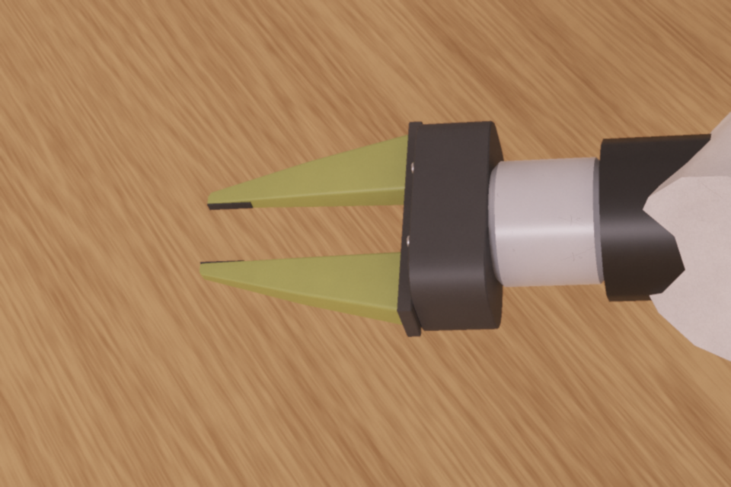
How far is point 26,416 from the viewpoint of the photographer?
92.8cm

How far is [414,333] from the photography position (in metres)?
0.765

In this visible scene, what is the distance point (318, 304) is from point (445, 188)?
71 millimetres

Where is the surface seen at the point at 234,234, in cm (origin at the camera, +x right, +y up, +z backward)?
(-7.3, 0.5, -104.5)

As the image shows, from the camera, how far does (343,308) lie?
76.8 cm

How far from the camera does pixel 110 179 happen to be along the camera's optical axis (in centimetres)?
108.2

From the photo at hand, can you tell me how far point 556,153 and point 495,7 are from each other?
165 mm

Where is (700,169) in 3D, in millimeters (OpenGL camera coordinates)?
(126, 28, -710)

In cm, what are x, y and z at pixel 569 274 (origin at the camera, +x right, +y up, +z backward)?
(8.1, -1.2, -75.2)

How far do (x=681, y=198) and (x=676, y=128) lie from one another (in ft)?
1.408

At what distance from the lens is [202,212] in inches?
41.71

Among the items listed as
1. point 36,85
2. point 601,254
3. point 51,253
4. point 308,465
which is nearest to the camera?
point 601,254

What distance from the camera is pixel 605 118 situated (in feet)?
3.748

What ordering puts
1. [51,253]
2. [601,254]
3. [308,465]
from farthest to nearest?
[51,253]
[308,465]
[601,254]

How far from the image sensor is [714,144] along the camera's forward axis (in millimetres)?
726

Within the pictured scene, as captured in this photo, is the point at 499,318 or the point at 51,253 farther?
the point at 51,253

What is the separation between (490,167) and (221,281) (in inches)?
4.78

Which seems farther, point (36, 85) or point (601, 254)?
point (36, 85)

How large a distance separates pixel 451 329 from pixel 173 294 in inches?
10.73

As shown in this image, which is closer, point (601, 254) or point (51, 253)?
point (601, 254)

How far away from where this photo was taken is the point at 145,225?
104.9cm

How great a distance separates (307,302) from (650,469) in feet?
0.745

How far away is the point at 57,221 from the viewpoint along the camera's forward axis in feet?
3.446
